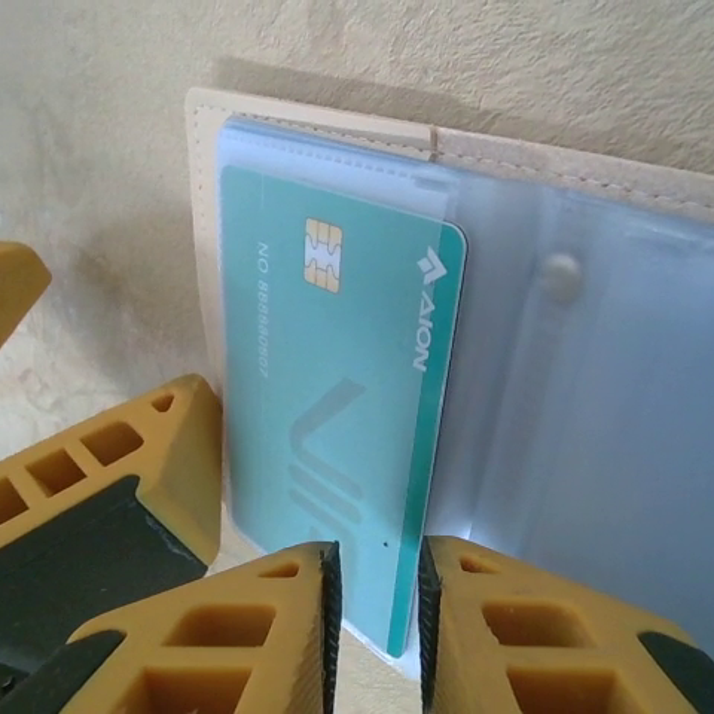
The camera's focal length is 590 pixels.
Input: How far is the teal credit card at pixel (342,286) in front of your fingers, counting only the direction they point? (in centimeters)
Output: 2.6
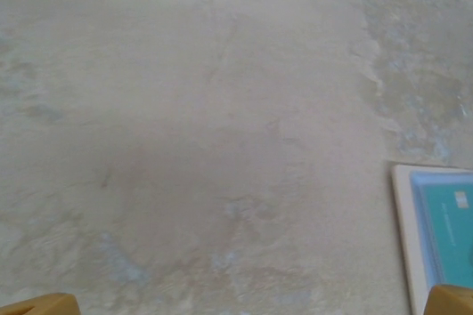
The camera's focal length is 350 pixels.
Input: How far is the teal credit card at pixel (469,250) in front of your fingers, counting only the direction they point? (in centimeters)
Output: 11.0
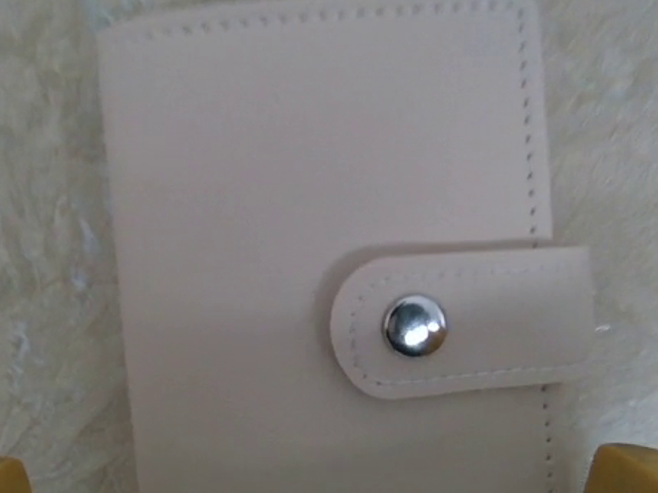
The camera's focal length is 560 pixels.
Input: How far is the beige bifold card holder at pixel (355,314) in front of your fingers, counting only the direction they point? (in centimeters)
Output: 0.8
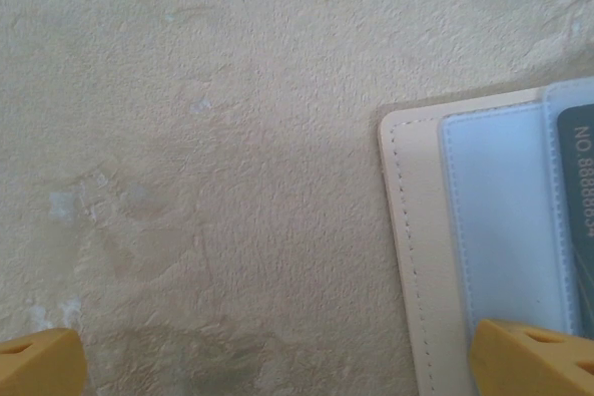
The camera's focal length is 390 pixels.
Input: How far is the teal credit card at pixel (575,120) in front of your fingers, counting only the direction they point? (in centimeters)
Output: 2.2
